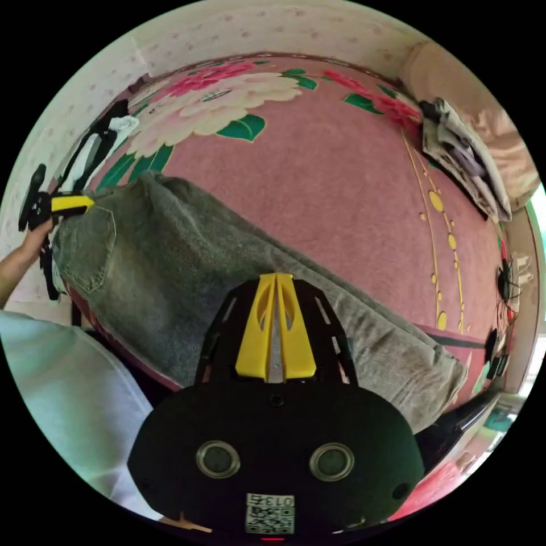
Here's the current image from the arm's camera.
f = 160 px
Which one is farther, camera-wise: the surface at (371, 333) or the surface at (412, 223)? surface at (412, 223)
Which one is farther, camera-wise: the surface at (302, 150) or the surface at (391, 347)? surface at (302, 150)
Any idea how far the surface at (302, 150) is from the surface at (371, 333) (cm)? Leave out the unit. 32.5
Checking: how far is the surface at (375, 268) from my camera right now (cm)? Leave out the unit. 21.0
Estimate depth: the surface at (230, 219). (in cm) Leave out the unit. 20.8
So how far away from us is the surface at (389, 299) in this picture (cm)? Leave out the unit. 20.4
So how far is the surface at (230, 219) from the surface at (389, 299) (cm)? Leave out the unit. 26.3
